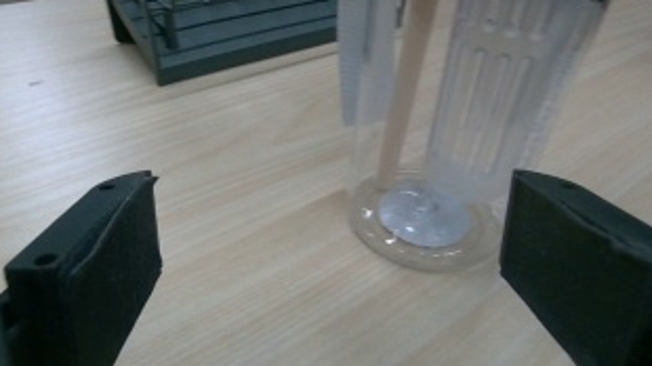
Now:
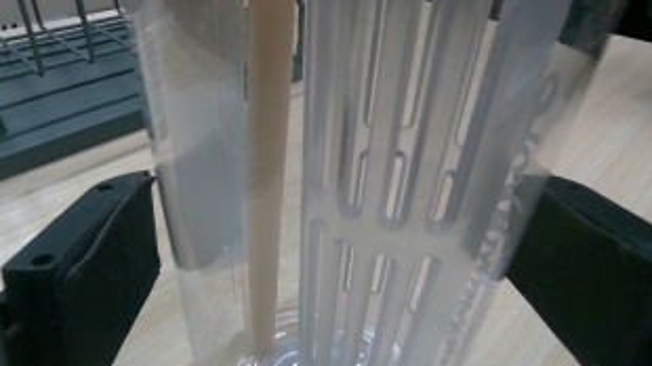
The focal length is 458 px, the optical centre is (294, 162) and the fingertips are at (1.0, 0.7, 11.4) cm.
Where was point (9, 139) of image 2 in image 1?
[182, 52]
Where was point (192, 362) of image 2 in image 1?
[344, 187]
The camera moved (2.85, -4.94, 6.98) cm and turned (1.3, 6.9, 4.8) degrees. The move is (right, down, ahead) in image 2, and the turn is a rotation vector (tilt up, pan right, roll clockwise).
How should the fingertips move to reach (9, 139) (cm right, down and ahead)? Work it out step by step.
In image 1: (182, 52)
Lens distortion: small
With the camera's turn undone = (182, 52) rotated by (-1.3, -6.9, -4.8) degrees = (113, 71)
Shift in x = 113 - 9 = 104 px
Pixels from centre = 113 - 294 = -181 px
Depth = (focal length * move right - pixels from centre * move ahead) / shift = (458 * 2.85 - (-181) * 6.98) / 104 = (1305.3 - (-1263.38)) / 104 = 2568.68 / 104 = 24.7 cm
Right of the camera = (x - centre x) * depth / focal length = (9 - 294) * 24.7 / 458 = -15.4 cm
Down from the camera = (y - centre y) * depth / focal length = (139 - 162) * 24.7 / 458 = -1.2 cm
From the fingertips = (right, down, depth) - fingertips = (-15.4, -1.2, 24.7) - (1.0, 0.7, 11.4) = (-16.4, -1.9, 13.3) cm
Between the fingers? no
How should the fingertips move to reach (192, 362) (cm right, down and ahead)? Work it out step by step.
In image 1: (344, 187)
Lens distortion: small
With the camera's turn undone = (344, 187) rotated by (-1.3, -6.9, -4.8) degrees = (291, 195)
Shift in y = 195 - 362 = -167 px
Pixels from centre = 195 - 162 = 33 px
Depth = (focal length * move down - pixels from centre * move ahead) / shift = (458 * (-4.94) - 33 * 6.98) / (-167) = (-2262.52 - 230.34) / (-167) = -2492.86 / (-167) = 14.9 cm
Right of the camera = (x - centre x) * depth / focal length = (192 - 294) * 14.9 / 458 = -3.3 cm
Down from the camera = (y - centre y) * depth / focal length = (362 - 162) * 14.9 / 458 = 6.5 cm
From the fingertips = (right, down, depth) - fingertips = (-3.3, 6.5, 14.9) - (1.0, 0.7, 11.4) = (-4.3, 5.8, 3.5) cm
Between the fingers? no
